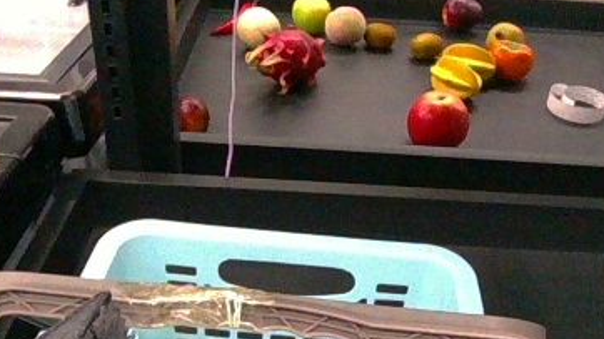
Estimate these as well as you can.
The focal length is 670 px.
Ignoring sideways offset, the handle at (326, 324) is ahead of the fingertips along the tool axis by 14.3 centimetres.
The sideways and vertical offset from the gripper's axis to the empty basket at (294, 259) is 3.4 centimetres to the left and 24.4 centimetres down.
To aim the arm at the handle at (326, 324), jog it 1.0 centimetres to the left and 12.6 centimetres down.
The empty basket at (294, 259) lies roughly 43.5 centimetres from the fingertips.
